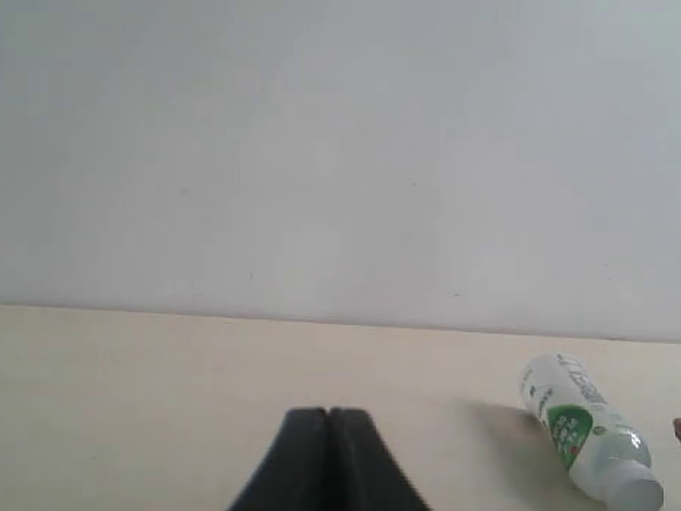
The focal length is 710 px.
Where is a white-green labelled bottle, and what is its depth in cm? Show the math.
Position in the image: (606, 455)
Opposite edges: (563, 462), (620, 415)
Apparent size = √((620 - 563)² + (462 - 415)²) = 74 px
True size ≈ 5.8 cm
Depth = focal length × true size / apparent size = 710 × 5.8 / 74 = 55.6 cm
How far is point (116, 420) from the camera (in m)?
0.535
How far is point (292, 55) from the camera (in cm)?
64.7
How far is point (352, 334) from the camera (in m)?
0.766
